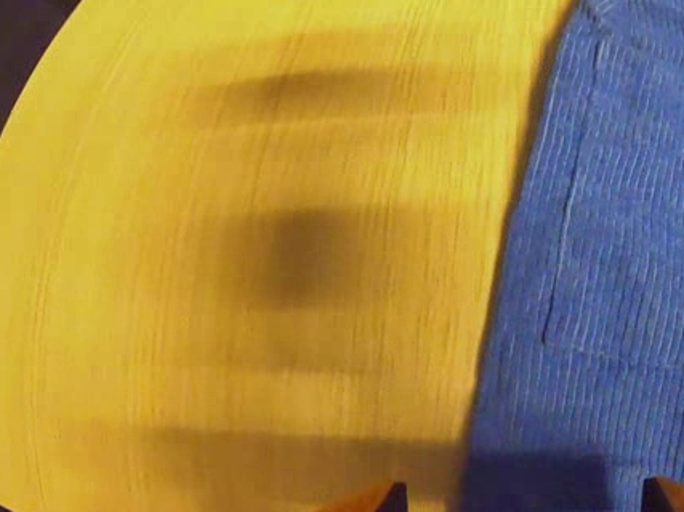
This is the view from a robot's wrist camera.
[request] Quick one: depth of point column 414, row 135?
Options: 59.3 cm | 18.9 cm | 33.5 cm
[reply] 18.9 cm
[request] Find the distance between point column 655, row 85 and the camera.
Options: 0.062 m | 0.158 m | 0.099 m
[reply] 0.158 m
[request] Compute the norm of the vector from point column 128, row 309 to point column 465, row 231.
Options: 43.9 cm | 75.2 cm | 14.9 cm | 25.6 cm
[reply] 14.9 cm
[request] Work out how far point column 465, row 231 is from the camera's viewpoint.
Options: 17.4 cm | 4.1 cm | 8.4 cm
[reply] 17.4 cm
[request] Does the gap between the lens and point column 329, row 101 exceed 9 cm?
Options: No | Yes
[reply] Yes
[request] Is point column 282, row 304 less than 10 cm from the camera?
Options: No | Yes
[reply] No
